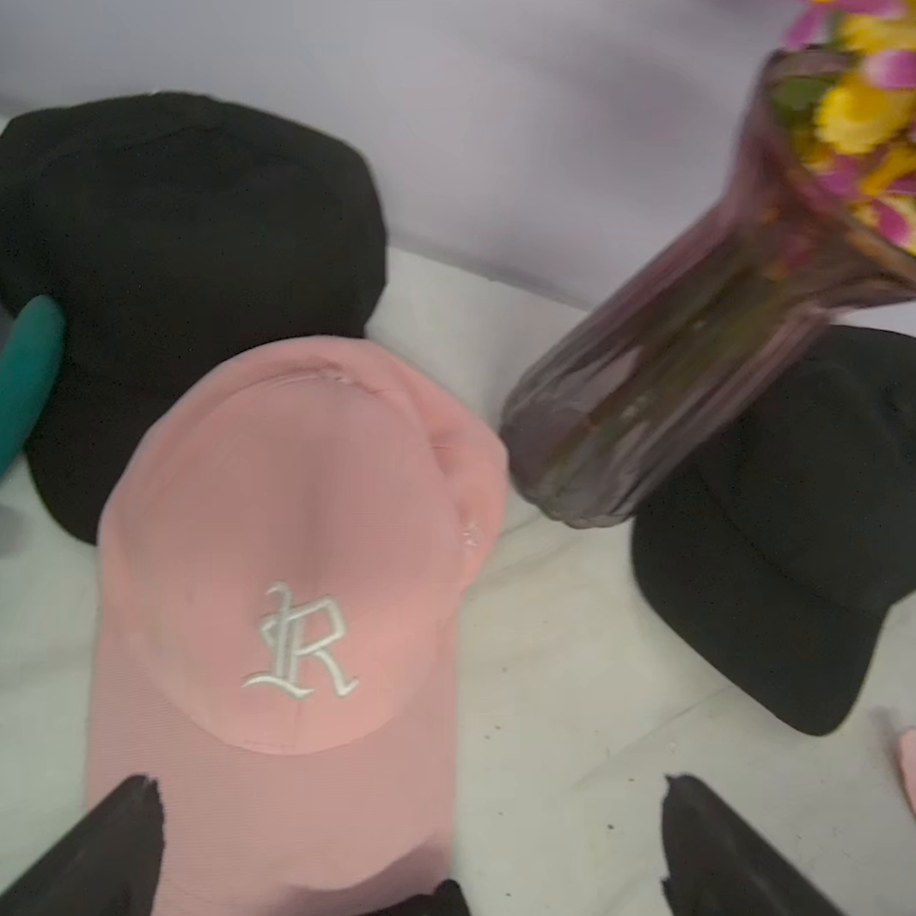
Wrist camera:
- gripper-frame up/down to the black fabric at (x=188, y=218): 69 millimeters up
- the pink LA cap at (x=303, y=516) along-axis offset from fingertips: 135 millimeters
- the black fabric at (x=188, y=218) left-right relation to gripper: left
- the pink LA cap at (x=303, y=516) lateral position vs fingertips: 46 millimeters left
- the black fabric at (x=188, y=218) depth from viewpoint: 262 millimeters
